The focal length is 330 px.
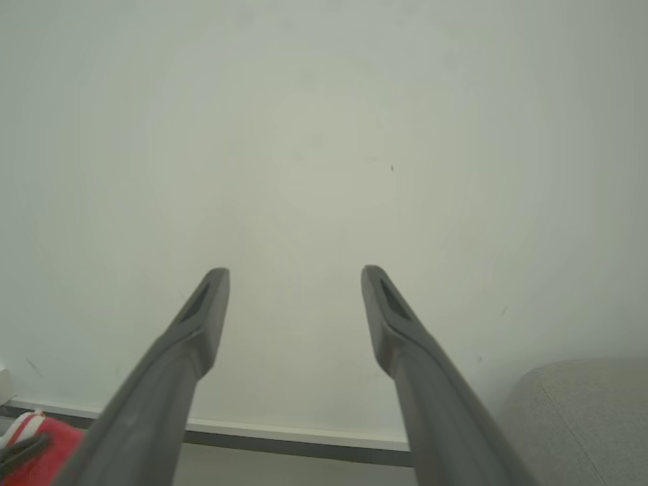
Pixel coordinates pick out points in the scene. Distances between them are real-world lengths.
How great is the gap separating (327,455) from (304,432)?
7.5 centimetres

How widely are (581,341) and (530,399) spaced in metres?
0.20

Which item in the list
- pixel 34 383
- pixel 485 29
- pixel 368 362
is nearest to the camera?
pixel 485 29

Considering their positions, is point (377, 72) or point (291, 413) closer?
point (377, 72)

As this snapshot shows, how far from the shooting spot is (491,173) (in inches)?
19.49

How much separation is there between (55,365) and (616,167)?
1122mm

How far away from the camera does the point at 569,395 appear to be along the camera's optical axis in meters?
0.37

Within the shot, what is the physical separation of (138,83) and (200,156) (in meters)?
0.15

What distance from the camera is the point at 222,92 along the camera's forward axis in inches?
20.82

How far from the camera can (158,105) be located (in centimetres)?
54.8

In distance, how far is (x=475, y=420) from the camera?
6.3 centimetres

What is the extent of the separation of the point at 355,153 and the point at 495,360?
16.28 inches

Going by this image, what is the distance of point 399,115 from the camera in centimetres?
49.9

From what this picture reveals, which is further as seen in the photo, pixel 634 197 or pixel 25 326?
pixel 25 326

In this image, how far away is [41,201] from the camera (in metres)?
0.62

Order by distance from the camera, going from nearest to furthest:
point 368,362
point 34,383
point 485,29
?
point 485,29 < point 368,362 < point 34,383

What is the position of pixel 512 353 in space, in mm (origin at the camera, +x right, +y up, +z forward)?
(313, -183, 546)

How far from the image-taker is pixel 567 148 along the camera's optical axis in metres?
0.47

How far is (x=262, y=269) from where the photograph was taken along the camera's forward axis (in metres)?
0.58

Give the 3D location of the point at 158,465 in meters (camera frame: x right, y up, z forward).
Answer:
(-0.032, -0.043, 0.058)

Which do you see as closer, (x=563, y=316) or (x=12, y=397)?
(x=563, y=316)

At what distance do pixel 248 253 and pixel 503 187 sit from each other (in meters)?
0.41

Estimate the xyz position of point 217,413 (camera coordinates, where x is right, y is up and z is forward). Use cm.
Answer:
(-23.0, -36.7, 67.3)
